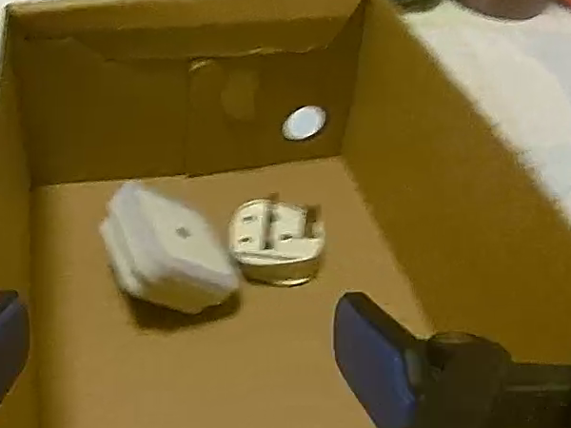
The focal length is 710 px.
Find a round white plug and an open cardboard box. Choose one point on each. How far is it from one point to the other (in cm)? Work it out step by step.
Round white plug: pixel (279, 242), depth ≈ 38.0 cm
Open cardboard box: pixel (450, 137), depth ≈ 32.5 cm
Gap across the image ≈ 9.5 cm
Depth gap = 38.0 - 32.5 = 5.5 cm
Distance = sqrt(gap across the image^2 + depth gap^2) = sqrt(9.5^2 + 5.5^2) = 11.0 cm
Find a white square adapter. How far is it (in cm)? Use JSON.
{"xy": [169, 251], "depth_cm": 33.7}
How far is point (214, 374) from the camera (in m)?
0.336
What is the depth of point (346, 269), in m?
0.392
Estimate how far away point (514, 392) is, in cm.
8.7
